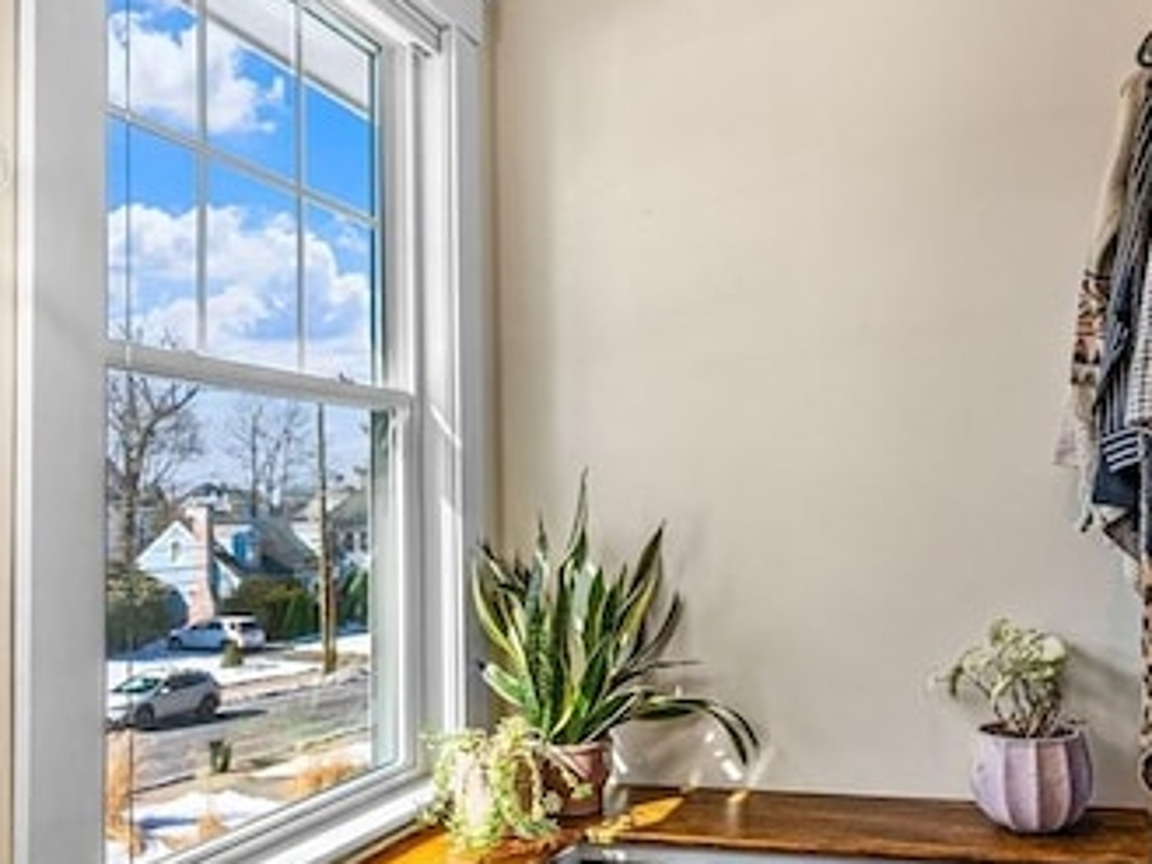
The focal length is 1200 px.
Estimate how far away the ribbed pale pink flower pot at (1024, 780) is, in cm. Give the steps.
Opposite edges: (971, 780), (1093, 780)
Actual size ≈ 22.4 cm
Size in the image = 1093 - 971 = 122 px
Depth = focal length * actual size / size in the image = 1200 * 22.4 / 122 = 220.3 cm
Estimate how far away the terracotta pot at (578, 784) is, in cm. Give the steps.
Opposite edges: (583, 742), (583, 819)
Actual size ≈ 15.2 cm
Size in the image = 819 - 742 = 77 px
Depth = focal length * actual size / size in the image = 1200 * 15.2 / 77 = 236.9 cm
